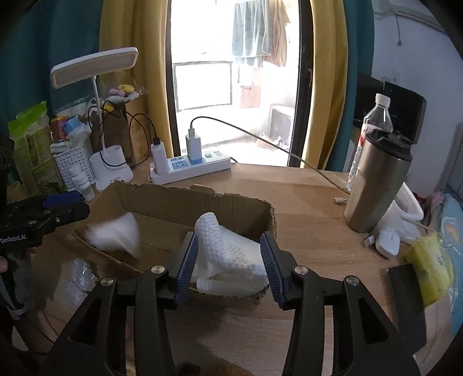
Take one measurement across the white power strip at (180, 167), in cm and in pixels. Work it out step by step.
True size ≈ 18.5 cm
Edges: (149, 175), (228, 156)
Apparent size = sqrt((228 - 149)^2 + (175 - 156)^2) = 81 px
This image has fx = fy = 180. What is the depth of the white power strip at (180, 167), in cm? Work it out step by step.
Distance from the camera = focal length * true size / apparent size = 180 * 18.5 / 81 = 41.1 cm
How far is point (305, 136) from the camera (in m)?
1.115
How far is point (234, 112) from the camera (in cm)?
176.9
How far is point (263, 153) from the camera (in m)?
1.927
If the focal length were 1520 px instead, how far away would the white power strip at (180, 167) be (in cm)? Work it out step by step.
Distance from the camera = focal length * true size / apparent size = 1520 * 18.5 / 81 = 347.2 cm
